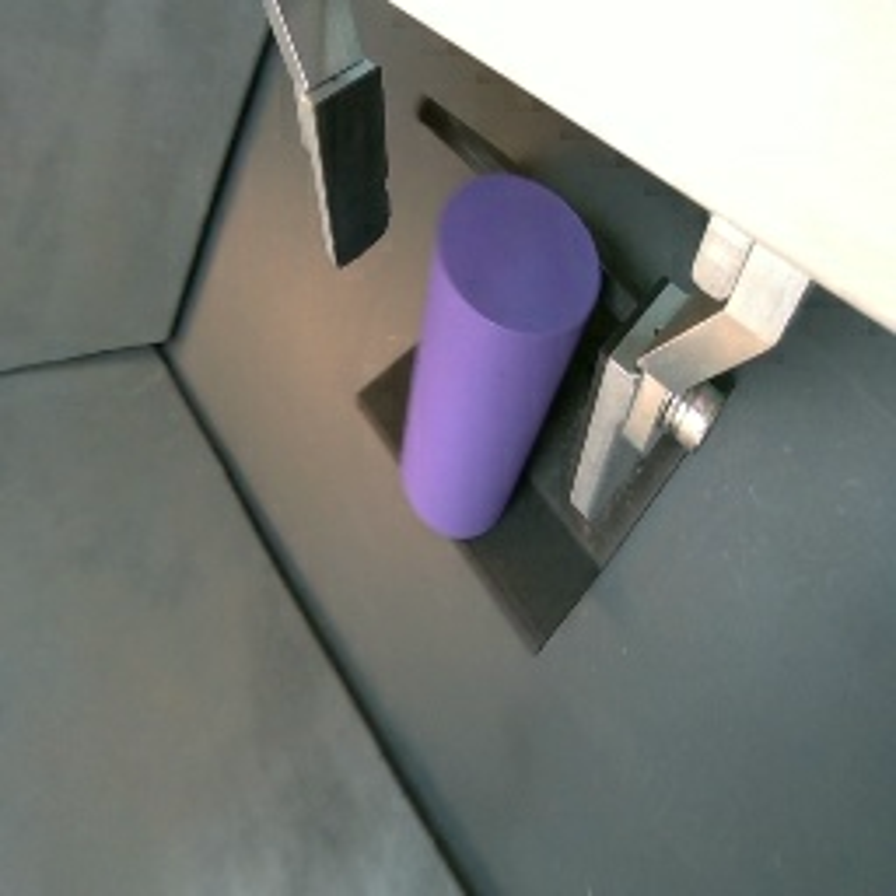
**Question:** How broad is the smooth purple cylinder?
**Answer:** Around 4.5cm

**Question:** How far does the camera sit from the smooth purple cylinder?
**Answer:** Around 15.6cm

